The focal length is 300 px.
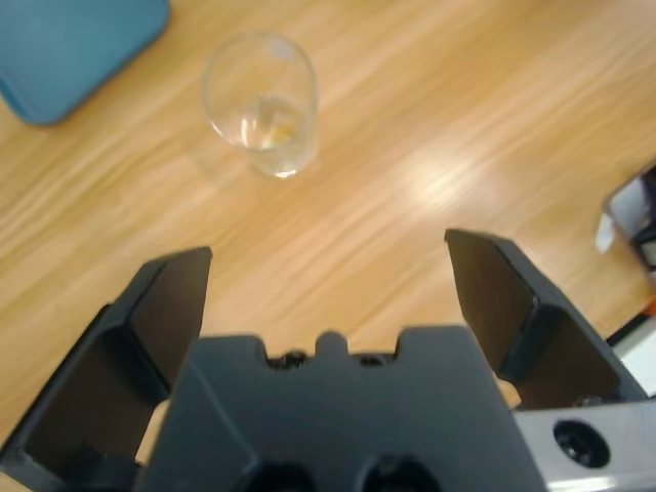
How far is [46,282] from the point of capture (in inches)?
10.72

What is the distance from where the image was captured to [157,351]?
0.081m

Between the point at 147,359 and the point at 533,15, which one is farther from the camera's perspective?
the point at 533,15

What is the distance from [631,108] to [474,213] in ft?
0.576

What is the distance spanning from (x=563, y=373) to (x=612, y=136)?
31.3cm

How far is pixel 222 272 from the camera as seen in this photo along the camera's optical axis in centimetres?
27.4

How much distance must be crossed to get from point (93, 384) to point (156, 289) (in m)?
0.027

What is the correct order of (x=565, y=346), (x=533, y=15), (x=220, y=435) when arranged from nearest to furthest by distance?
(x=220, y=435) < (x=565, y=346) < (x=533, y=15)

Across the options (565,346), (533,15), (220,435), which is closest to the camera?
(220,435)

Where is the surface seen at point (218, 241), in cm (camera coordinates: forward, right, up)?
(27.2, -10.3, 2.2)

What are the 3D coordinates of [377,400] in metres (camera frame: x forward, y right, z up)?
(0.047, 0.007, -0.021)

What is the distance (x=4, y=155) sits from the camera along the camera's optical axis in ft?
0.860

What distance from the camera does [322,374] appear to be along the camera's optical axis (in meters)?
0.051

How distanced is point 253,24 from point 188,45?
59 millimetres

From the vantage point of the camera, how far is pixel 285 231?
0.272m

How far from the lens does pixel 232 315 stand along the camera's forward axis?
277 mm

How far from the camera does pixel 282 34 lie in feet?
0.853

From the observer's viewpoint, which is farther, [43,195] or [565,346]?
[43,195]

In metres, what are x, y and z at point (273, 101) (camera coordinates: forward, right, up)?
(0.263, -0.053, 0.142)

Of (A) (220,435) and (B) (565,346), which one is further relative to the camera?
(B) (565,346)

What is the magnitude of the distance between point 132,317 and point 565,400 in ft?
0.341

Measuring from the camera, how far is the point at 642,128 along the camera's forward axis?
0.268 meters

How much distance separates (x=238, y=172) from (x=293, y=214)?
6.0 centimetres
